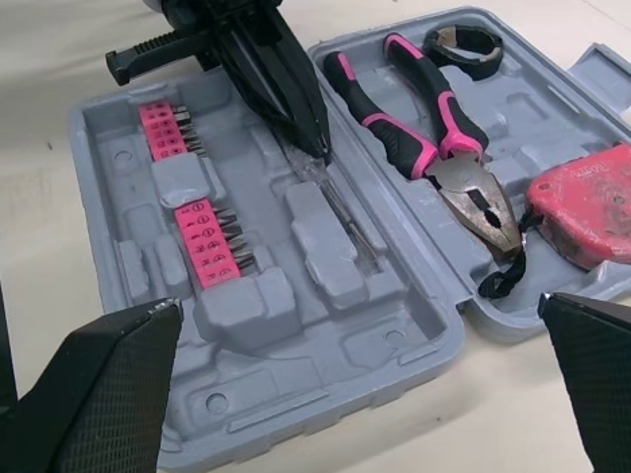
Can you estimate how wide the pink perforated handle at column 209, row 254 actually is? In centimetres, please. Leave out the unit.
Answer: 1.6
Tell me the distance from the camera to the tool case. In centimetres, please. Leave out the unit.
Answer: 20.4
